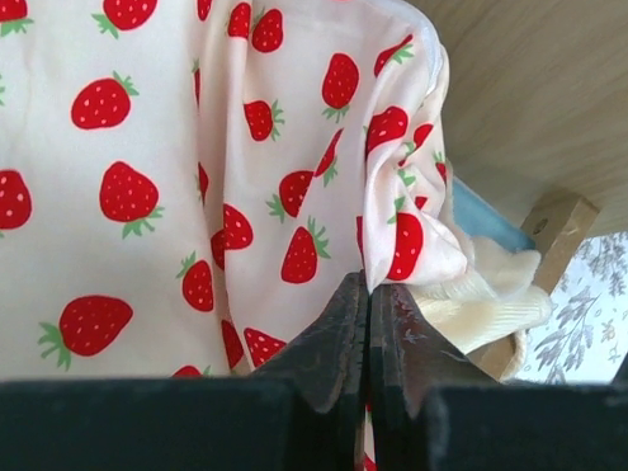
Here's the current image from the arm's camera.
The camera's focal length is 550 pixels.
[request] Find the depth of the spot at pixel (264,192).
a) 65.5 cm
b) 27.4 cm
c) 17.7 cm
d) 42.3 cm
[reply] c) 17.7 cm
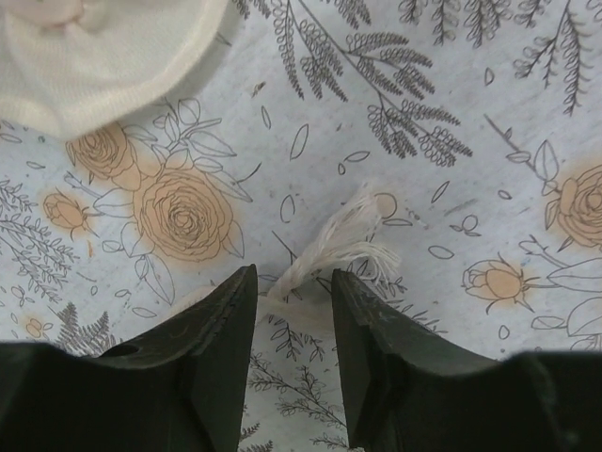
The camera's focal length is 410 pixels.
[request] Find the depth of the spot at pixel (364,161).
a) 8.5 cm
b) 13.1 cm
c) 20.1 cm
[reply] b) 13.1 cm
